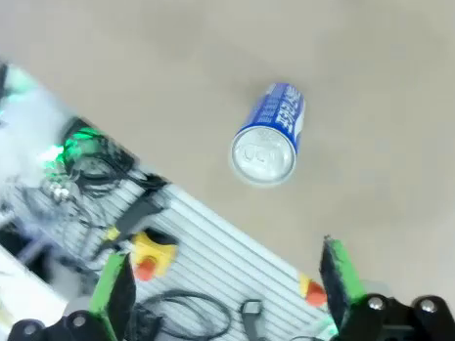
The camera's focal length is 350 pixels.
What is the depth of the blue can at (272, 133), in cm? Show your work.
Real size ≈ 4.7 cm
Edges: (248, 117), (298, 151)
Apparent size = sqrt((298 - 248)^2 + (151 - 117)^2) = 60 px
Depth = focal length * real size / apparent size = 350 * 4.7 / 60 = 27.4 cm
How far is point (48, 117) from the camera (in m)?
0.586
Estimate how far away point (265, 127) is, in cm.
26.0
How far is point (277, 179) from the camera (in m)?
0.278
